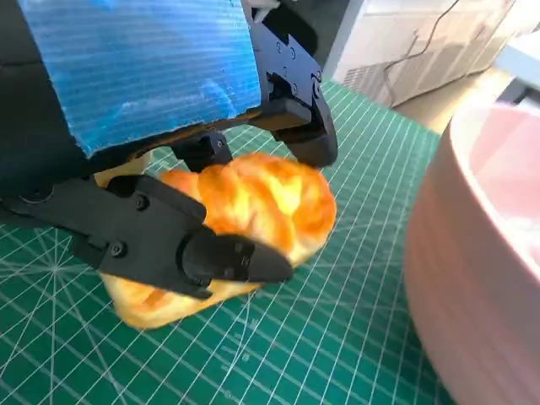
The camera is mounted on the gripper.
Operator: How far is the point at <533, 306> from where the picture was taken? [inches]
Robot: About 3.1 in.
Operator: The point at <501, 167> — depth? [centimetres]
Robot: I'd say 18.2 cm.
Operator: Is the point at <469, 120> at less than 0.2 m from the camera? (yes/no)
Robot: yes
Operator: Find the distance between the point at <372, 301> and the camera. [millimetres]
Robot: That's 181 mm.
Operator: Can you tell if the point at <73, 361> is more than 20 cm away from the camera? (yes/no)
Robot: no
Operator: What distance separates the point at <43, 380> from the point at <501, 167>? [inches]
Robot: Roughly 9.2 in.
